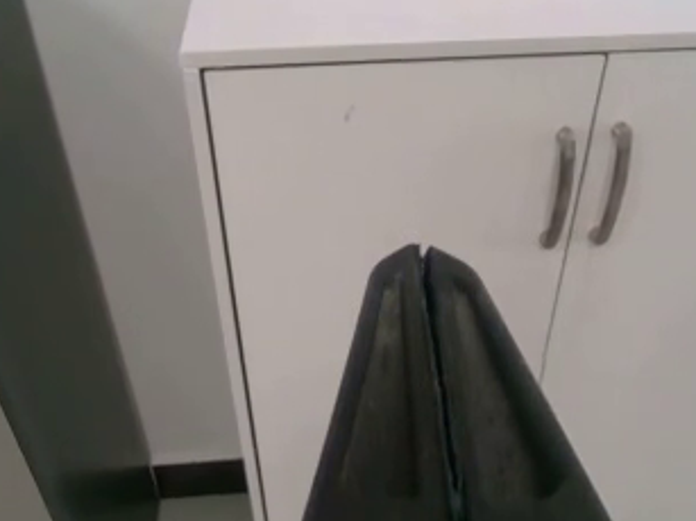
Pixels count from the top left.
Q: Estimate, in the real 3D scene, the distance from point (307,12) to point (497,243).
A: approx 204 mm
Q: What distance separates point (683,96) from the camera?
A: Approximately 482 mm.
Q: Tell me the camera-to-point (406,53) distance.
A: That's 447 mm.
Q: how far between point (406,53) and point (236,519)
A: Best guess: 774 mm.
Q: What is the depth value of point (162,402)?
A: It's roughly 954 mm from the lens.
